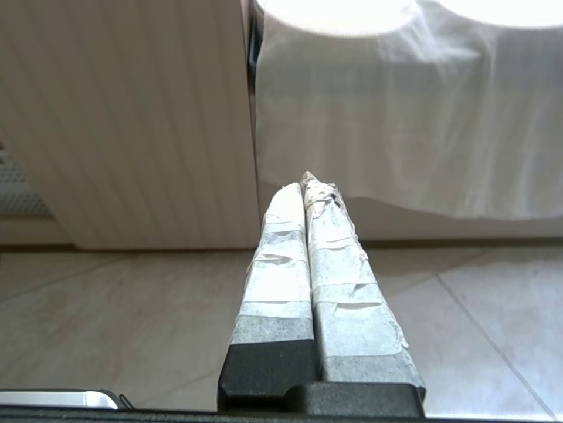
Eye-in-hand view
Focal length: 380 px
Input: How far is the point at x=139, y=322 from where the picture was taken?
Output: The camera is 29.8 inches from the point at x=139, y=322.
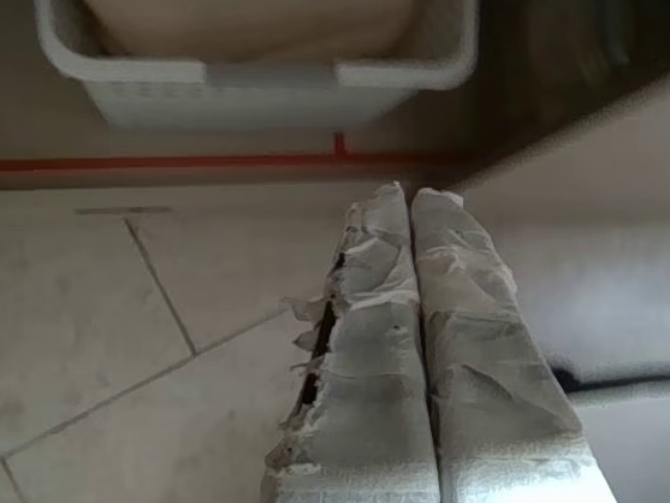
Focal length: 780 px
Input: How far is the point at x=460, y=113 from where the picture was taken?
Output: The camera is 27.0 inches from the point at x=460, y=113.
